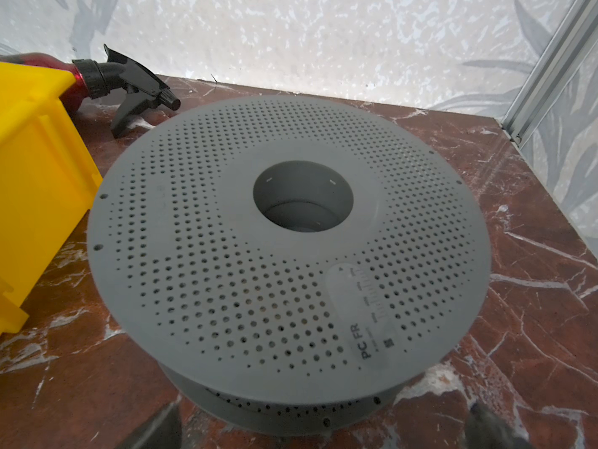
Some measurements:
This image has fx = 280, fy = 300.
**Question:** If a sideways scanning beam hits the red spray bottle at column 118, row 82 after the grey perforated spool, is it travelling toward the left or right?
**Answer:** left

**Question:** Sweeping the red spray bottle at column 118, row 82 away from the grey perforated spool means moving it which way in the image, right or left?
**Answer:** left

**Question:** Suppose the grey perforated spool and the red spray bottle at column 118, row 82 were shifted, keeping their distances from the camera, so it looked straight through both. Which would be at the back, the red spray bottle at column 118, row 82 or the grey perforated spool?
**Answer:** the red spray bottle

